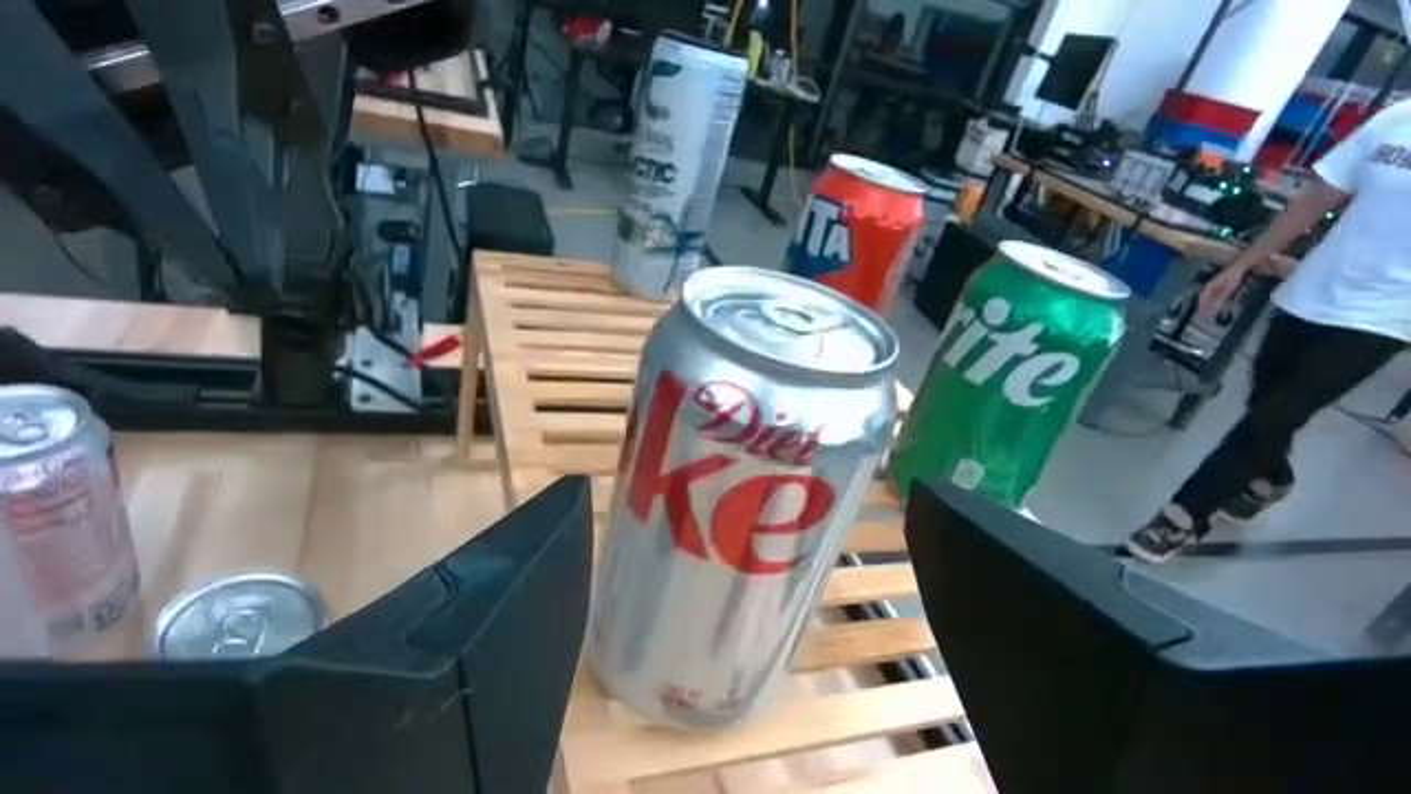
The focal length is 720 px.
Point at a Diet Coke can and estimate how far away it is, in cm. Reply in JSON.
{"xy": [761, 417], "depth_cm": 15.3}
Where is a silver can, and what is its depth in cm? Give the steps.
Pixel: (697, 73)
Edge pixels: (631, 157), (719, 180)
Size in pixels = √((719 - 631)² + (180 - 157)²) = 91 px
True size ≈ 5.4 cm
Depth = focal length × true size / size in pixels = 720 × 5.4 / 91 = 42.7 cm
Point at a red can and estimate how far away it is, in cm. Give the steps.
Pixel: (860, 228)
Edge pixels: (804, 203), (913, 251)
Size in pixels = √((913 - 804)² + (251 - 203)²) = 119 px
True size ≈ 6.3 cm
Depth = focal length × true size / size in pixels = 720 × 6.3 / 119 = 38.1 cm
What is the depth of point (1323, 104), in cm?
429.4
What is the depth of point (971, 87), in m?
4.820
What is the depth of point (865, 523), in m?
0.320
